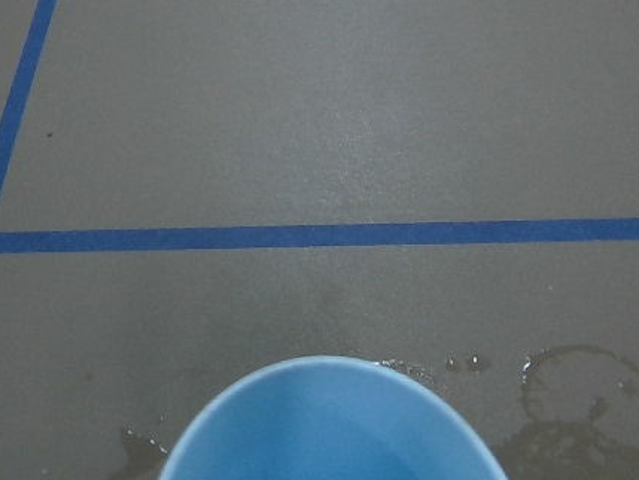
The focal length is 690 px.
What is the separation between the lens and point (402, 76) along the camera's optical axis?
32.3 cm

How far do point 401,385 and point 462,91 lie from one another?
18.8 centimetres

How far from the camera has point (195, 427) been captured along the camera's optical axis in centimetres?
16.3

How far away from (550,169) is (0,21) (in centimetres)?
28.0

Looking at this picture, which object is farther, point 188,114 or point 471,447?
point 188,114

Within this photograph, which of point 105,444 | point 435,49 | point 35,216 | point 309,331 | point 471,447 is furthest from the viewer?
point 435,49

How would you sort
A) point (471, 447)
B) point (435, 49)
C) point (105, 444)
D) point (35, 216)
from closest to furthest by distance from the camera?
point (471, 447) < point (105, 444) < point (35, 216) < point (435, 49)

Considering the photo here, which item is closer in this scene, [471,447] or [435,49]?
[471,447]

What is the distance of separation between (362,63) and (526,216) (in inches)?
4.19

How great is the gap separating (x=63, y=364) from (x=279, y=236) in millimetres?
96

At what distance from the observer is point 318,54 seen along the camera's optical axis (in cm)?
33.0

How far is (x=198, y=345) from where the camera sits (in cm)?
25.4

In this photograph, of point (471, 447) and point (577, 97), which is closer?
point (471, 447)

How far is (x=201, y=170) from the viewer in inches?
11.61

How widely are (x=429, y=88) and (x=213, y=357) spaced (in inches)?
6.25

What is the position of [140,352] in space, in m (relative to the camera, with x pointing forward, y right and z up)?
(0.253, -0.066, -0.042)

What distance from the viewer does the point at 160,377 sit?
24.8cm

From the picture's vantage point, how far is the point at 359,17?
1.125 ft

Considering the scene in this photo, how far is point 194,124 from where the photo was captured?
1.010 ft

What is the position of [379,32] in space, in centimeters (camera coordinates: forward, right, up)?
(33.8, 2.9, 10.3)

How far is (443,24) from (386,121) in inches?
2.73

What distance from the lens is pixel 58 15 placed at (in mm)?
345

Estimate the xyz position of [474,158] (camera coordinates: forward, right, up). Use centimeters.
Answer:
(29.8, 6.6, 3.5)
